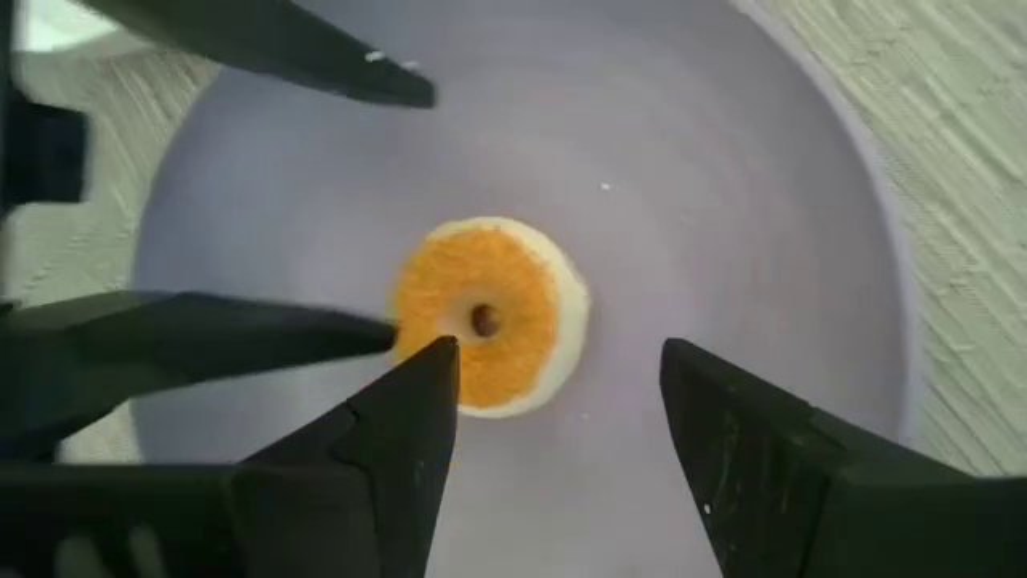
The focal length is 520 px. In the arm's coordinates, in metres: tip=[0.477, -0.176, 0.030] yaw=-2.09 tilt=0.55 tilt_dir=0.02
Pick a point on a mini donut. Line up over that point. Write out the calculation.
Mini donut: pixel (487, 315)
Where the gripper would land: (575, 374)
Error right in the image ≈ -0.020 m
Error up in the image ≈ 0.014 m
Image right, in the arm's axes = (cos(yaw), sin(yaw)) = (cos(-2.09), sin(-2.09)) = (-0.496, -0.868)
Image up, in the arm's axes = (-sin(yaw), cos(yaw)) = (0.868, -0.496)
Move = error right × image right + error up × image up = -0.020 × (-0.496, -0.868) + 0.014 × (0.868, -0.496) = (0.022, 0.010) m
Goal = tip + move = (0.477, -0.176) + (0.022, 0.010) = (0.499, -0.166) m
Distance to move = √(0.022² + 0.010²) = 0.024 m
Lined up to begin with (within 0.02 m)? 0.024 ≥ 0.02, so no
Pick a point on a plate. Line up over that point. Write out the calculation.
Plate: pixel (755, 241)
Where the gripper would land: (575, 374)
Error right in the image ≈ 0.042 m
Error up in the image ≈ 0.031 m
Image right, in the arm's axes = (cos(yaw), sin(yaw)) = (cos(-2.09), sin(-2.09)) = (-0.496, -0.868)
Image up, in the arm's axes = (-sin(yaw), cos(yaw)) = (0.868, -0.496)
Move = error right × image right + error up × image up = 0.042 × (-0.496, -0.868) + 0.031 × (0.868, -0.496) = (0.006, -0.052) m
Goal = tip + move = (0.477, -0.176) + (0.006, -0.052) = (0.483, -0.228) m
Distance to move = √(0.006² + (-0.052)²) = 0.052 m
Lined up to begin with (within 0.02 m)? 0.052 ≥ 0.02, so no
